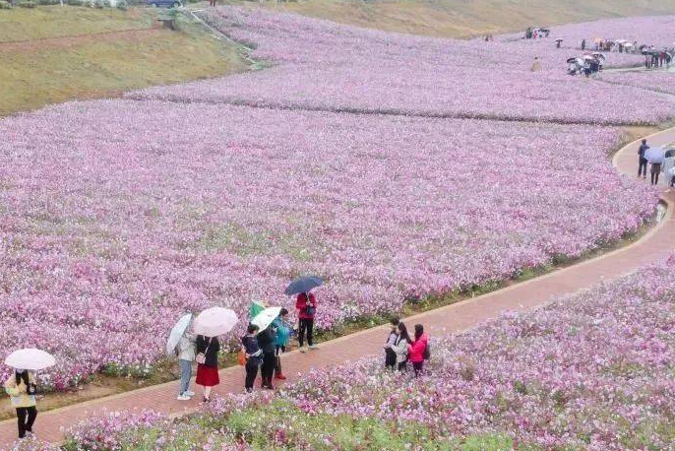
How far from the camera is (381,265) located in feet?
81.8

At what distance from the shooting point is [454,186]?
35510 mm

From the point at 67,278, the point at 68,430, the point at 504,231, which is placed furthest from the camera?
the point at 504,231

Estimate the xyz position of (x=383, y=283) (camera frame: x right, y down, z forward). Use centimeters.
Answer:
(114, 144, 2346)

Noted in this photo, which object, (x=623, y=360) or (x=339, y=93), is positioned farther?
(x=339, y=93)

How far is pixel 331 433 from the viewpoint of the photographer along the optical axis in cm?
1506

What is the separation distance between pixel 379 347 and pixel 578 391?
16.1 ft

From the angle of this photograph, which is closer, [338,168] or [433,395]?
[433,395]

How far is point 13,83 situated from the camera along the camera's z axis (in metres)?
58.0

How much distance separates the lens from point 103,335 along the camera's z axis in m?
19.3

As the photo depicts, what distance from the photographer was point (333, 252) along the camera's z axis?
85.6 feet

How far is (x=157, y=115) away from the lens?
51296mm

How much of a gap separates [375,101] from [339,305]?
37.3 meters

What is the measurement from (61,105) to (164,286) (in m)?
34.2

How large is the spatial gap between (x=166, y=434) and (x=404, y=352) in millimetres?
5059

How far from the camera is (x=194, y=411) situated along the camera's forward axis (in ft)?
54.4

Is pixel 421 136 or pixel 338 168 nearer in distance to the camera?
pixel 338 168

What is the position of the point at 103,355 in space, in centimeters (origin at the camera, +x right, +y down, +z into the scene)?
(-464, 259, 1862)

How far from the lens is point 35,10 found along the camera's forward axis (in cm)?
7769

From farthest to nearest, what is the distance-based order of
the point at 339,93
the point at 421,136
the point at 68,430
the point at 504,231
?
1. the point at 339,93
2. the point at 421,136
3. the point at 504,231
4. the point at 68,430

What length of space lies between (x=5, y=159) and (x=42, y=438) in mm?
24388

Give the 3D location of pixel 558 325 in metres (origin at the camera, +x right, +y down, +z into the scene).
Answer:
(4.83, 2.18, 20.57)

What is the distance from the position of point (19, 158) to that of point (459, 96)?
31985 millimetres
